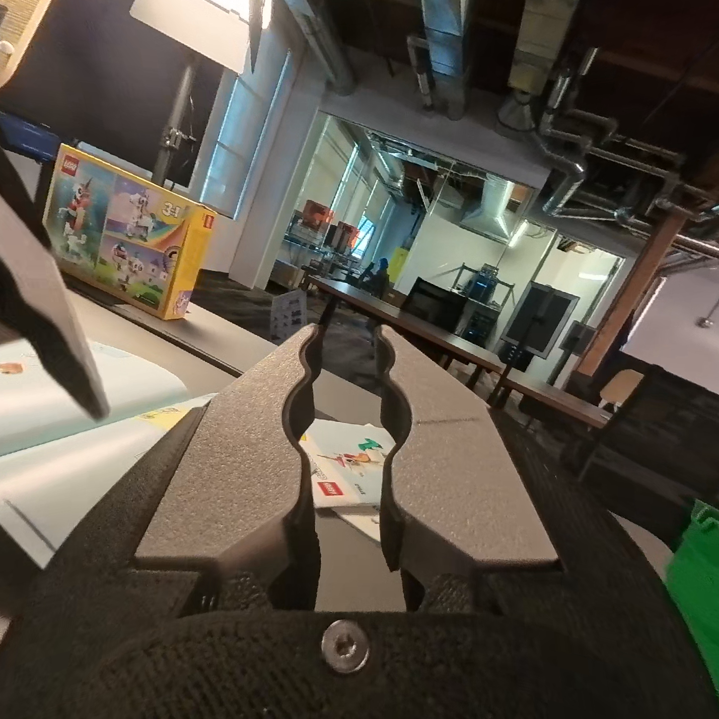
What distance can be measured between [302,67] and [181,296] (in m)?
5.640

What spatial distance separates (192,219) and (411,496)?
0.471m

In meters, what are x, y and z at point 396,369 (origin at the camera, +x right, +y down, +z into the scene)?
(0.009, 0.003, 0.109)

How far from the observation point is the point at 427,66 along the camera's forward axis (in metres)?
4.130

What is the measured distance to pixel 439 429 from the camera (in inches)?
3.51

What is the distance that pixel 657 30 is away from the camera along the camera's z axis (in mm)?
3170

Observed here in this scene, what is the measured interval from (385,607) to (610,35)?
175.40 inches

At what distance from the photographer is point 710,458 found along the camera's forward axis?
159.4cm

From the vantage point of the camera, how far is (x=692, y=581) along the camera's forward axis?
231mm

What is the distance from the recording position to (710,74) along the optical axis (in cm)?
315.0

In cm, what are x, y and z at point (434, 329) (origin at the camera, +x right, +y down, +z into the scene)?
(46.4, -18.4, 257.5)

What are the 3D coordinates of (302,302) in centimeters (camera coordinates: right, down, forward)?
(-35.5, -34.0, 246.7)

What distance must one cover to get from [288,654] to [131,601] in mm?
26

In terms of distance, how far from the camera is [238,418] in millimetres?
91

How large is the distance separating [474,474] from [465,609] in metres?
0.026

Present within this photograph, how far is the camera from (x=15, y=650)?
0.169 ft

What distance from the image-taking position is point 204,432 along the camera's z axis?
0.285 feet

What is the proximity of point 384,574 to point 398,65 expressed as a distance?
5741 millimetres
